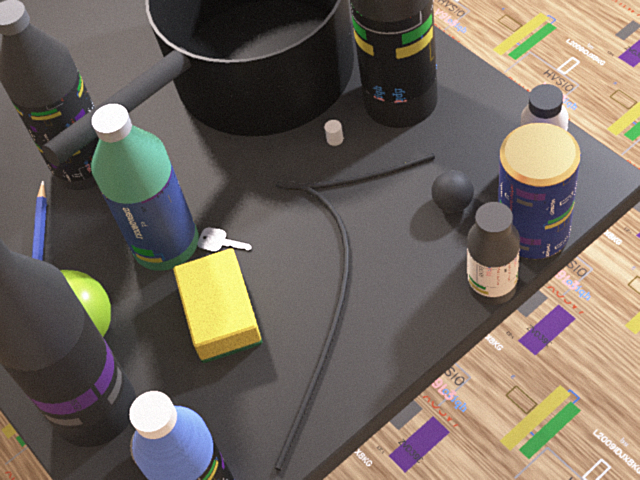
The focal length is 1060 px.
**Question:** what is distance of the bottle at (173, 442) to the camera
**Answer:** Its depth is about 747 millimetres.

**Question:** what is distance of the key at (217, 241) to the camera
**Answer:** Its depth is about 1021 millimetres.

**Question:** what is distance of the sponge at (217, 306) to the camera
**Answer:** Its depth is about 943 millimetres.

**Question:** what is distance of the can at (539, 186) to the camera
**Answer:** Its depth is about 872 millimetres.

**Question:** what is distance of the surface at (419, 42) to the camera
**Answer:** Its depth is about 981 millimetres.

